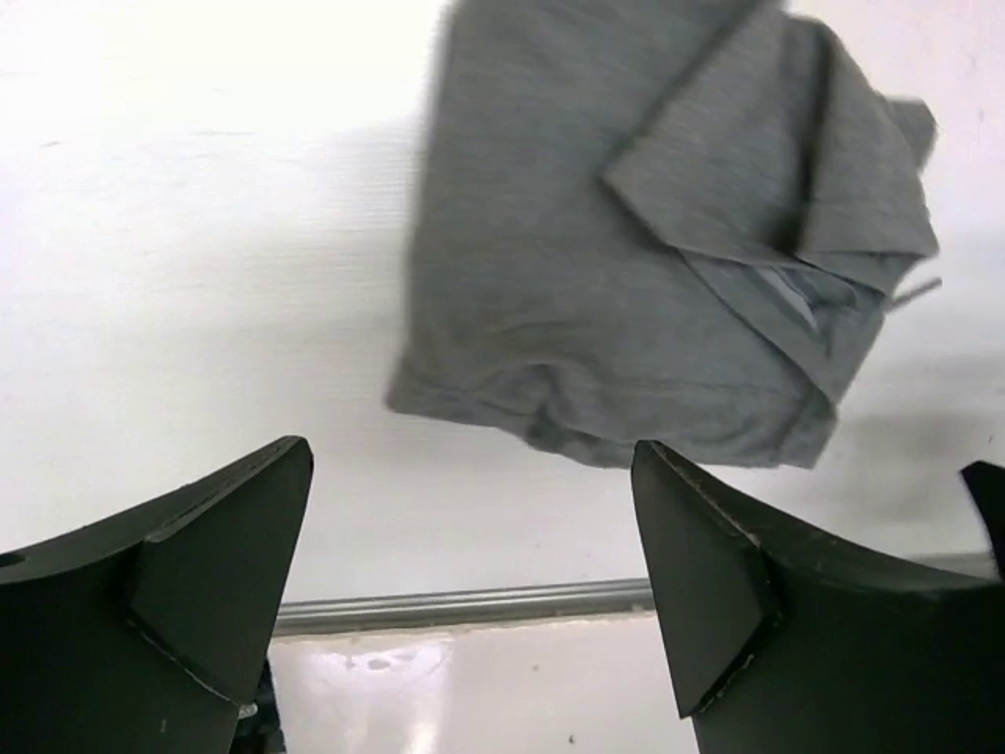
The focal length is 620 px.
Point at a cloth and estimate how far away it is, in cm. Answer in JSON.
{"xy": [671, 226], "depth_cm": 25.8}
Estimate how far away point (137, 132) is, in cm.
28.5
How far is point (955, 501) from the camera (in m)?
0.450
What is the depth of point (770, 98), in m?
0.249
